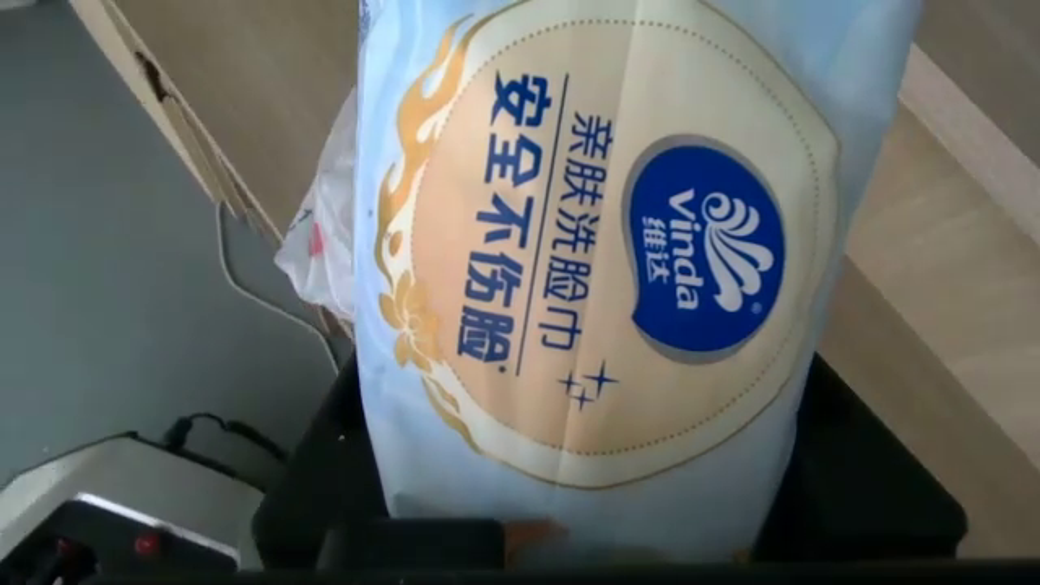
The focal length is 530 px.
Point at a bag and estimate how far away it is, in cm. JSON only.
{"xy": [619, 148], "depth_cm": 6.1}
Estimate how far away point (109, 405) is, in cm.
98.0
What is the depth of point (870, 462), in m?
0.075
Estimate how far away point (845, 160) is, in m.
0.066
